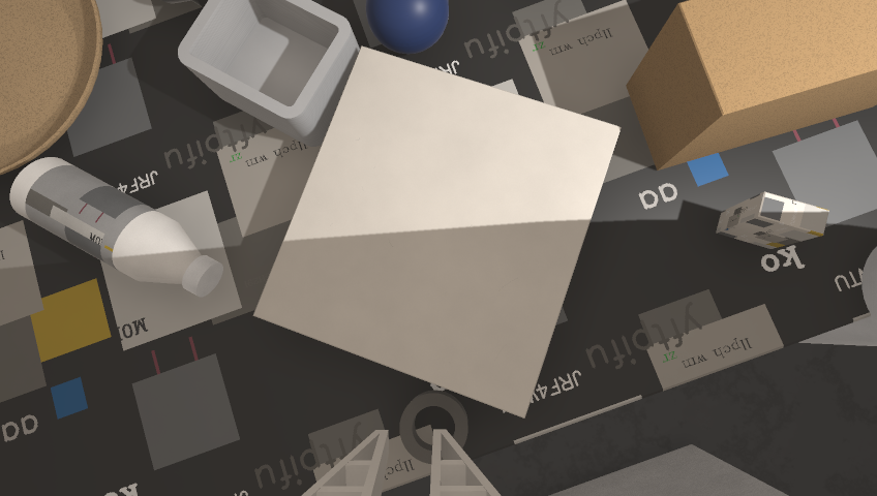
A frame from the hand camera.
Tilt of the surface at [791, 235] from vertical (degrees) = 0
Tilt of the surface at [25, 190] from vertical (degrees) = 80
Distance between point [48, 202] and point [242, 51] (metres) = 0.193
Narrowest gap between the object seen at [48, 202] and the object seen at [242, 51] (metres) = 0.107
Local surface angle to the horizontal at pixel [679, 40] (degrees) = 90
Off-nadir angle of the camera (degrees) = 9
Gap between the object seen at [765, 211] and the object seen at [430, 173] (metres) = 0.101
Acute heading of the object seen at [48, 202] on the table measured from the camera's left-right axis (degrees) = 28
